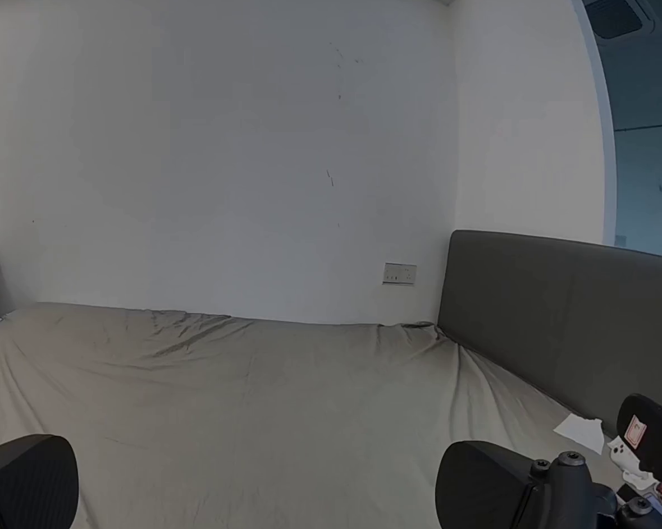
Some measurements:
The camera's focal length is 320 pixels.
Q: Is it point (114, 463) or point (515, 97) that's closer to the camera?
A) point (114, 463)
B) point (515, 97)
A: A) point (114, 463)
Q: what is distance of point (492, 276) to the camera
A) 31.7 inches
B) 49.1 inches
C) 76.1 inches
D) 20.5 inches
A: B) 49.1 inches
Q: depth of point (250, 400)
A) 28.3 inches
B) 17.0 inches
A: A) 28.3 inches
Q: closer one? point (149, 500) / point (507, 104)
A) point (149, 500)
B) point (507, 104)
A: A) point (149, 500)
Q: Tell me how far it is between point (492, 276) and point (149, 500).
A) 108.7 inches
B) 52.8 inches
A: B) 52.8 inches
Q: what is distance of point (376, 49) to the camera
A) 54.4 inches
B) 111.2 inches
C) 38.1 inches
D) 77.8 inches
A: A) 54.4 inches
